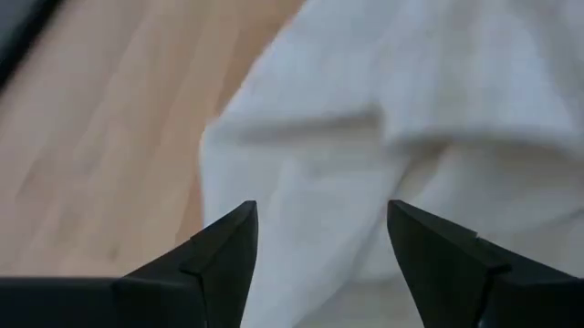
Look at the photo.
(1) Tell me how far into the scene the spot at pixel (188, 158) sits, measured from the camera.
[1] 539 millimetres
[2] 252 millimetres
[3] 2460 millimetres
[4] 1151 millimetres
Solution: [2]
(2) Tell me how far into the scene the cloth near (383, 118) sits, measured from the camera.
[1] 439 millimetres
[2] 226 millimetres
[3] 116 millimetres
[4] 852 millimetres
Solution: [2]
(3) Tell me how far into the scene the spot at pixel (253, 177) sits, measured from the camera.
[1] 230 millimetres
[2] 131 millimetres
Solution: [1]
